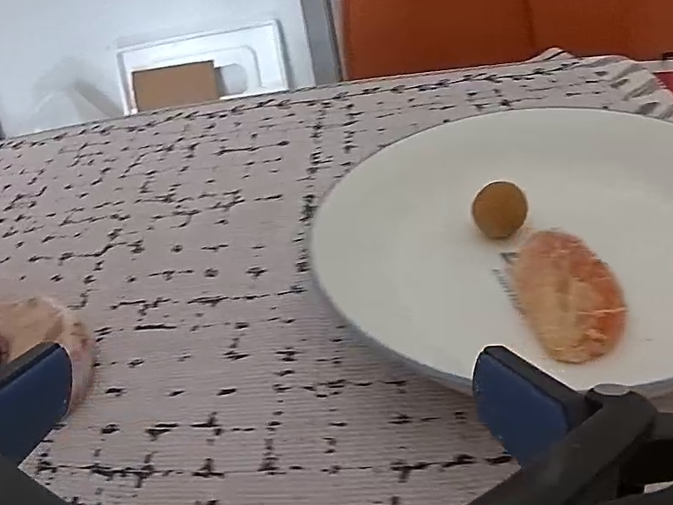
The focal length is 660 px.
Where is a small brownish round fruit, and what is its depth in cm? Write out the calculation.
Position in the image: (501, 209)
Opposite edges: (479, 230), (520, 189)
Apparent size = √((520 - 479)² + (230 - 189)²) = 58 px
Actual size ≈ 2.7 cm
Distance from the camera = focal length × actual size / apparent size = 660 × 2.7 / 58 = 30.7 cm
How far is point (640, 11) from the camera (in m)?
0.69
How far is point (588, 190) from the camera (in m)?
0.29
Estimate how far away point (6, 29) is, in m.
1.84
